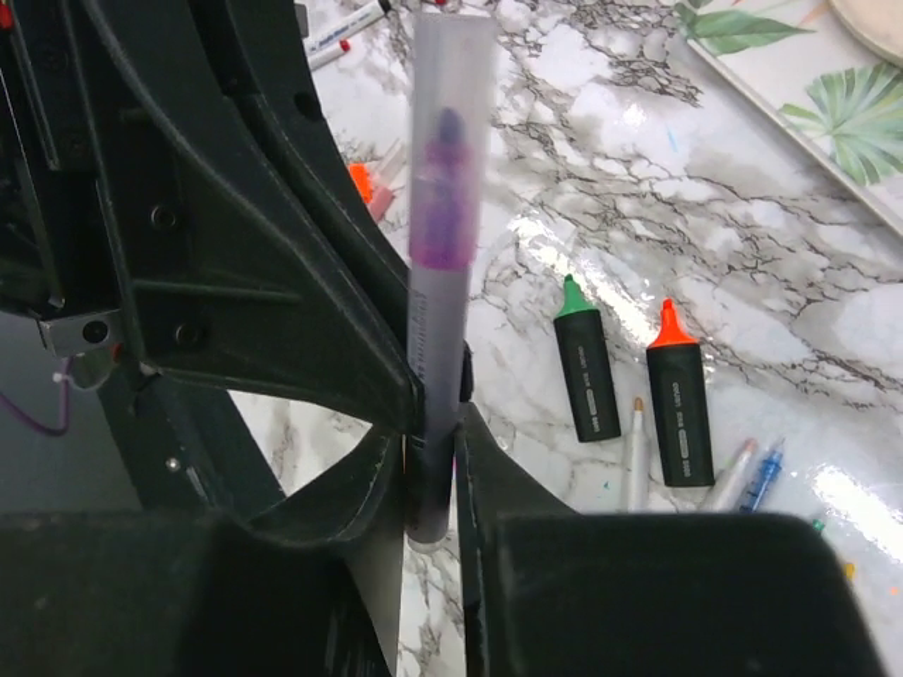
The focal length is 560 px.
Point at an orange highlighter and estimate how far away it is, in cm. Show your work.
Position in the image: (672, 356)
Opposite edges: (667, 299), (689, 485)
Apparent size = √((689 − 667)² + (485 − 299)²) = 187 px
Physical size ≈ 9.8 cm
Distance from the camera = focal length × physical size / apparent size = 560 × 9.8 / 187 = 29.3 cm
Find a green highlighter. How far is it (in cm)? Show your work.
Position in the image: (582, 349)
Opposite edges: (568, 275), (599, 439)
Apparent size = √((599 − 568)² + (439 − 275)²) = 167 px
Physical size ≈ 9.7 cm
Distance from the camera = focal length × physical size / apparent size = 560 × 9.7 / 167 = 32.5 cm
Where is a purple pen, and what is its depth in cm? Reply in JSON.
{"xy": [453, 45], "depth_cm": 8.1}
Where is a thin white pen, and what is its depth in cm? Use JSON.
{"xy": [723, 499], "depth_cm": 26.8}
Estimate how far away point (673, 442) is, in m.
0.281
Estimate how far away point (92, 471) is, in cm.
50.0
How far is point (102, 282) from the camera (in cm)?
13.9
